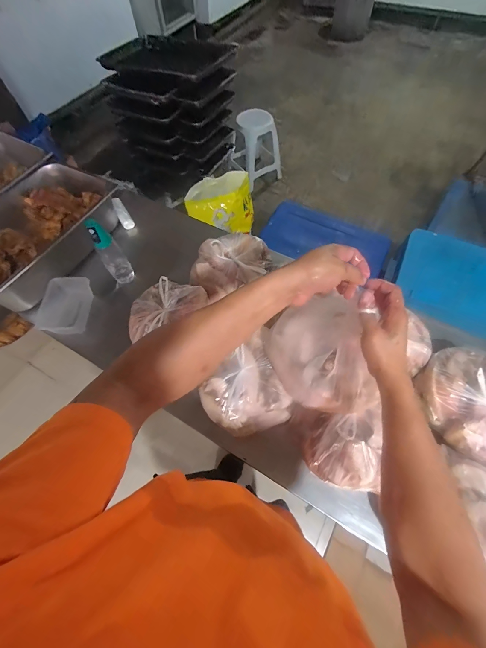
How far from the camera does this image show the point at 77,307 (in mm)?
885

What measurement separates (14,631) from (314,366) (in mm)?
434

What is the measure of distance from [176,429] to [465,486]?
5.063 feet

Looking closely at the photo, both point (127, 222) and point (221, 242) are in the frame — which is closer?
point (221, 242)

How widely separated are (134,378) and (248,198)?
1306 mm

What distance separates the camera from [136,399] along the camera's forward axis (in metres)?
0.328

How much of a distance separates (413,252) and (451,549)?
48.36 inches

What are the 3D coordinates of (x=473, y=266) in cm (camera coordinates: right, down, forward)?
(98.7, -24.6, 119.7)

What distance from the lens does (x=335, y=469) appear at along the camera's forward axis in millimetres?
564

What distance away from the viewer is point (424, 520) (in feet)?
0.954

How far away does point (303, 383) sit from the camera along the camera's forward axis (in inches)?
20.28

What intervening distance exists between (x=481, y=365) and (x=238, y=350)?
557 millimetres

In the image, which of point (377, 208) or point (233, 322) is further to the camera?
point (377, 208)

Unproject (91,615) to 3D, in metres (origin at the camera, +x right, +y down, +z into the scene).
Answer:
(-0.088, 0.170, 0.163)

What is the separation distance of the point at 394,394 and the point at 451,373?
0.378 metres

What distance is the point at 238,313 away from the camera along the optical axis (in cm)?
34.4

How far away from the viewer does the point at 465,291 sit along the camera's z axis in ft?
3.827

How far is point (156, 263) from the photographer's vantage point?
4.766 ft

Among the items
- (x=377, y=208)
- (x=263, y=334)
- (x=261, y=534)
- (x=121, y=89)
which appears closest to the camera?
(x=261, y=534)

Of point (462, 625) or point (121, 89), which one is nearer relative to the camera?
point (462, 625)

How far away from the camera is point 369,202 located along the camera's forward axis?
2.431m

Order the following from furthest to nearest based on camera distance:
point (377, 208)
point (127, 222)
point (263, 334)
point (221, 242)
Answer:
point (377, 208), point (127, 222), point (221, 242), point (263, 334)

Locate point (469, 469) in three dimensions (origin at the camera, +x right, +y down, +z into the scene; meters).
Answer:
(0.440, 0.284, 0.543)
